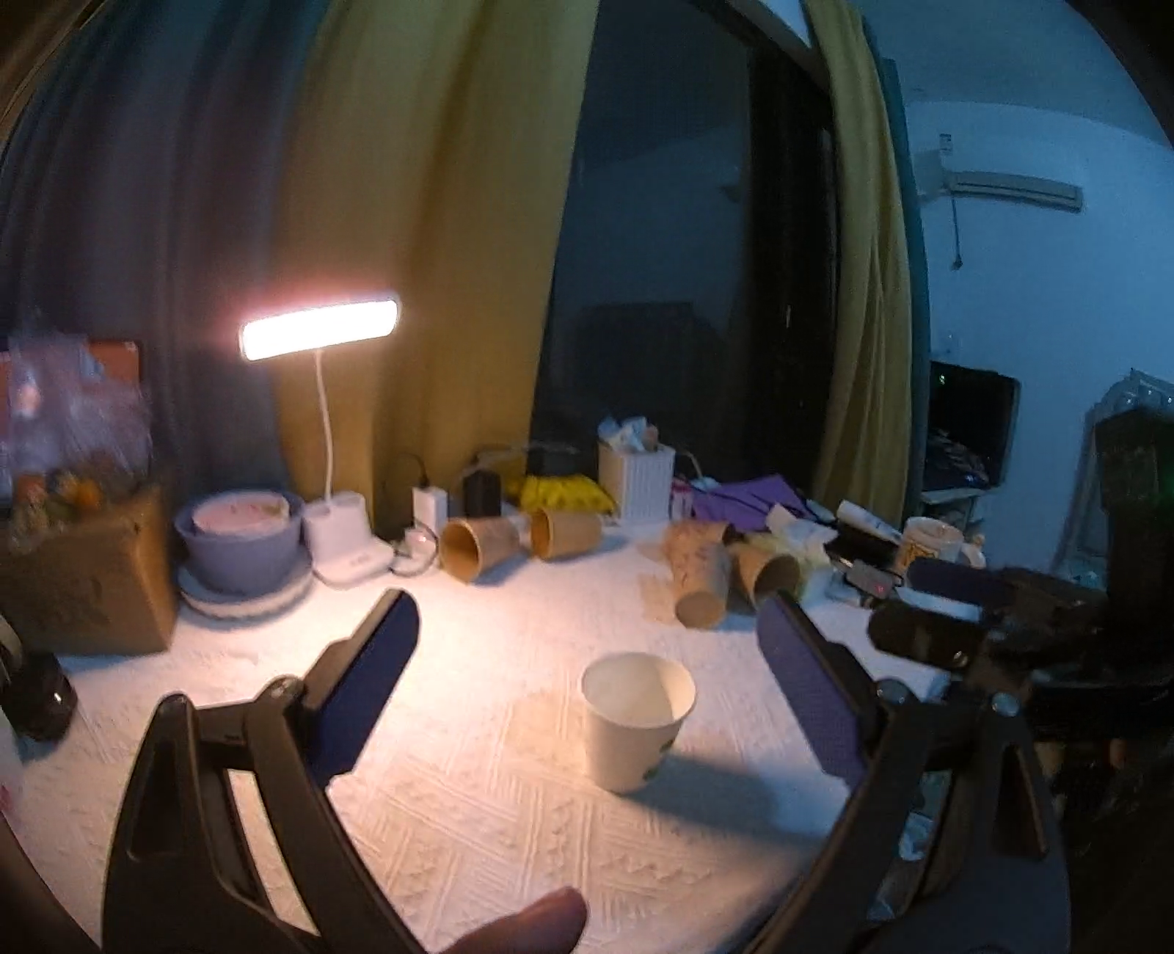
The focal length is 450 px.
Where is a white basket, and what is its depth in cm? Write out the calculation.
Position in the image: (637, 481)
Endpoints: (600, 483), (671, 485)
Size in pixels = sqrt((671 - 600)^2 + (485 - 483)^2) = 71 px
True size: about 11.4 cm
Distance = focal length * true size / size in pixels = 450 * 11.4 / 71 = 72.3 cm
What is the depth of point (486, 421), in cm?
61.7
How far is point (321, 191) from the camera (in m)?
0.36
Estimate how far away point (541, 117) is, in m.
0.47
